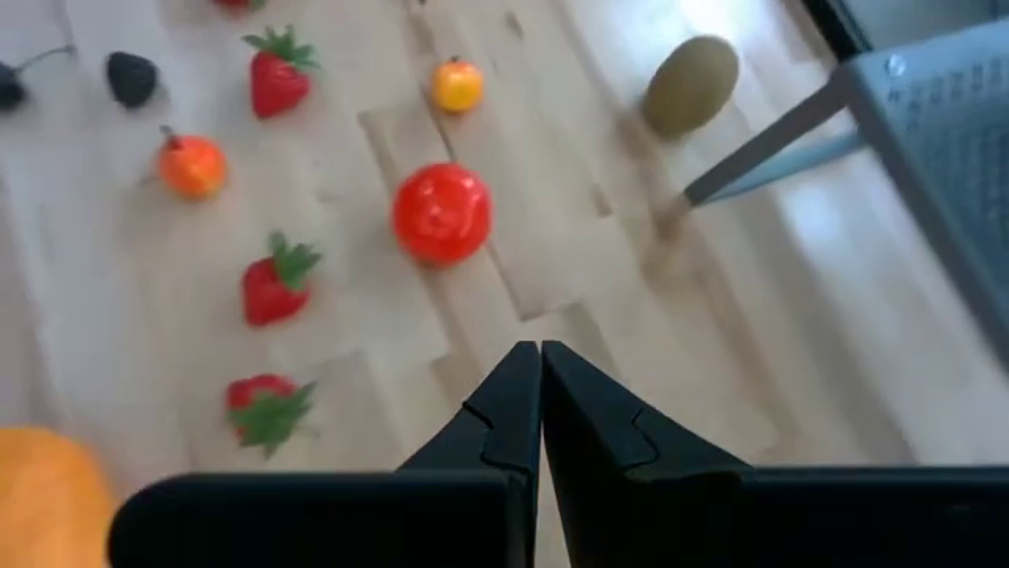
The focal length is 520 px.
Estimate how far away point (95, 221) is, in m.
0.26
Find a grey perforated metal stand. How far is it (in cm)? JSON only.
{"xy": [923, 92], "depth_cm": 23.3}
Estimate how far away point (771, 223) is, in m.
0.37
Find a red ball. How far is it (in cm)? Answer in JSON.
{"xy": [443, 198], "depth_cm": 26.3}
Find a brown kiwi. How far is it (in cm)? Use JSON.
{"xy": [696, 78], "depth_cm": 33.0}
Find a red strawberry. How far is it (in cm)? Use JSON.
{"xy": [275, 286], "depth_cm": 24.3}
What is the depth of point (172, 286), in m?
0.26
